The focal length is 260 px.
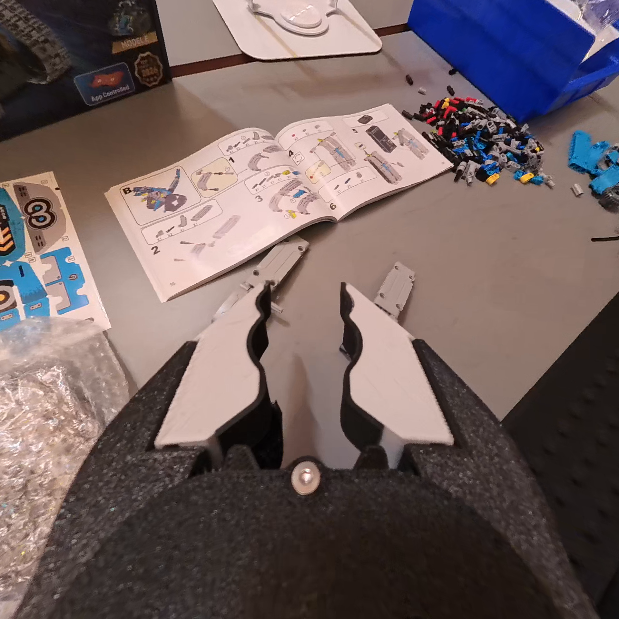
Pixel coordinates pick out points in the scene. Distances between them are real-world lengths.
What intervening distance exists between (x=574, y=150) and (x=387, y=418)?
0.54 meters

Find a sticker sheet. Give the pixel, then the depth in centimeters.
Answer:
(37, 248), 21.1 centimeters

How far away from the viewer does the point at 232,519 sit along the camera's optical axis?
0.05 m

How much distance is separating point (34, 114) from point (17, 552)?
0.34 meters

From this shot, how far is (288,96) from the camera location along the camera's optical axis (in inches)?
12.97

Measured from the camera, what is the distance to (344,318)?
129mm

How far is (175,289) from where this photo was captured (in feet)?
0.70

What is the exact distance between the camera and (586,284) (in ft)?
0.96

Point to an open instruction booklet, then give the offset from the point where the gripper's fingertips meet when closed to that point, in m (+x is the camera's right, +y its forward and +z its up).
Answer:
[268, 187], offset (-0.039, 0.092, 0.100)

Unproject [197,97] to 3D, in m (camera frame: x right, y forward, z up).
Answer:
(-0.131, 0.302, 0.247)

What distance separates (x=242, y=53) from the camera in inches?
13.61

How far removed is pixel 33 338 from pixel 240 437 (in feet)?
0.56

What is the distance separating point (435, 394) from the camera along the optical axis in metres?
0.07

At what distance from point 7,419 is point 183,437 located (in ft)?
0.47

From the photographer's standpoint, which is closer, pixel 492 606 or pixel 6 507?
pixel 492 606

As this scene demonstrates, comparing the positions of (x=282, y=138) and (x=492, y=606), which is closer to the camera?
(x=492, y=606)

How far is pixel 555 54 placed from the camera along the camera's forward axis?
0.32 m

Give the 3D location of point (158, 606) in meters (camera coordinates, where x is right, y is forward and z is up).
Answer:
(-0.022, 0.037, -0.043)

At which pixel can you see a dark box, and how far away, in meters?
[77,50], 0.229 meters

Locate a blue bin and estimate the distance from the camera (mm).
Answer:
(522, 50), 344 mm

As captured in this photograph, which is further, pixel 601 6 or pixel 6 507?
pixel 601 6

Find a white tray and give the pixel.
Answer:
(301, 30)
